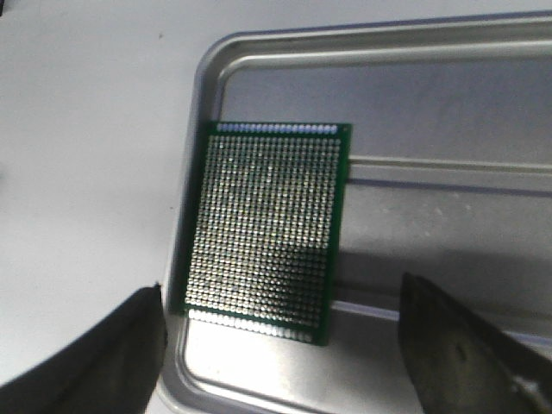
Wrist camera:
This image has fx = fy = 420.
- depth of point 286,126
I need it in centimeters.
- 16.8 cm.
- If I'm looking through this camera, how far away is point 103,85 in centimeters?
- 21.0 cm.
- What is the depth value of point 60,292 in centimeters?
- 20.0 cm.
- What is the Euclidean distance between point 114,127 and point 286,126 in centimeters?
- 8.9 cm.
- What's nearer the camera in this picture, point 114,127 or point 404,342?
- Point 404,342.
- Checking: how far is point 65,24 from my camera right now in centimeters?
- 22.5 cm.
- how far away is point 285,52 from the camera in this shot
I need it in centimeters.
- 17.2 cm.
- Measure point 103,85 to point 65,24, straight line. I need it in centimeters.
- 4.7 cm.
